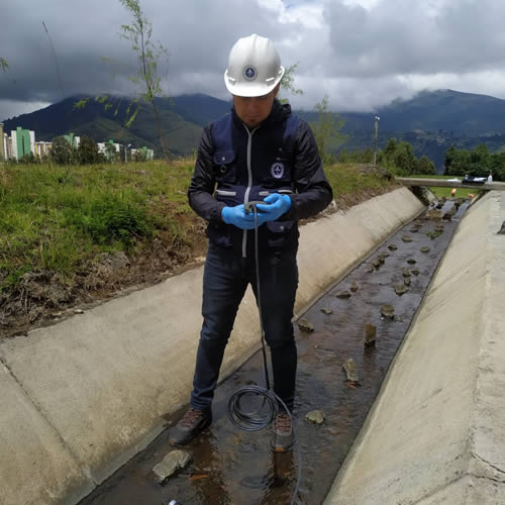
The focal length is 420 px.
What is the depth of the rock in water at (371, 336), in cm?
487.9
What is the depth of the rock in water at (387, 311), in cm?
592.4
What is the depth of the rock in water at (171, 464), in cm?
279.9
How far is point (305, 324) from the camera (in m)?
5.355
